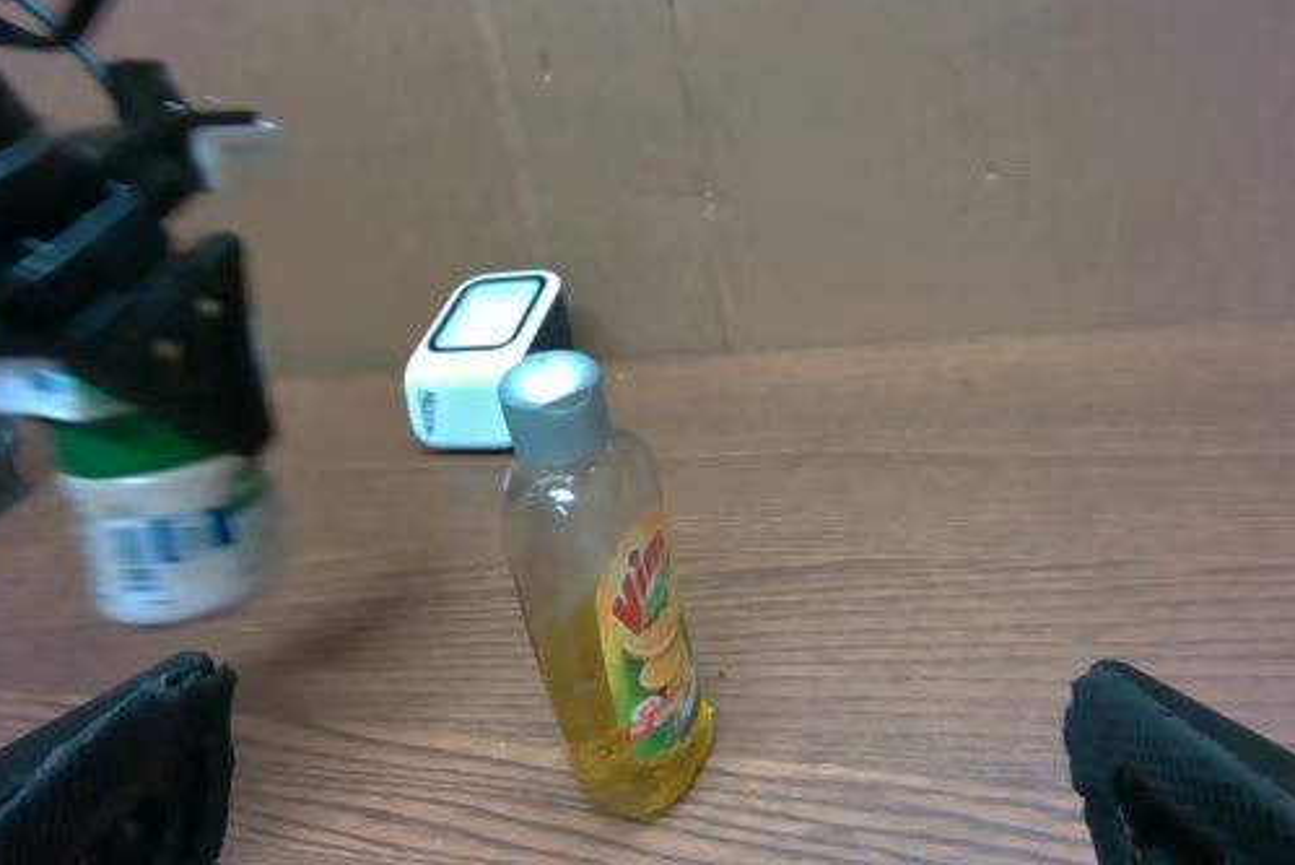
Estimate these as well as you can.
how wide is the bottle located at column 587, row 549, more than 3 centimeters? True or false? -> true
